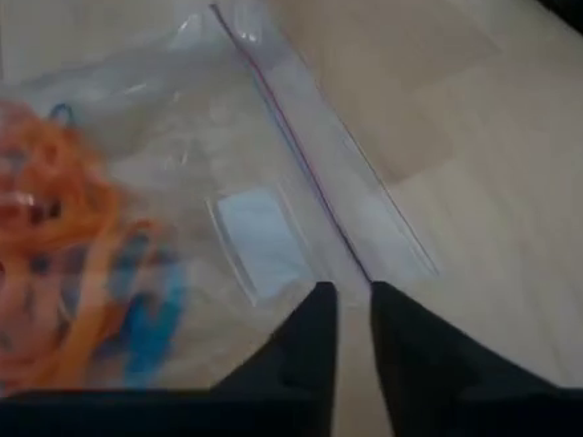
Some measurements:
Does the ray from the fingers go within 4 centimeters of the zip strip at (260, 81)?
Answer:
No
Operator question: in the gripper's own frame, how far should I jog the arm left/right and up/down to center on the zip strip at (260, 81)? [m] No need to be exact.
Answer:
0.04 to the left / 0.05 up
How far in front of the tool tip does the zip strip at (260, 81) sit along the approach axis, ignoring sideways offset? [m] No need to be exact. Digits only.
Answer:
0.11
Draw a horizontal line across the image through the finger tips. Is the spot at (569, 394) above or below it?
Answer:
Below
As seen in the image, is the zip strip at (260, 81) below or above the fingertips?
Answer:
Above
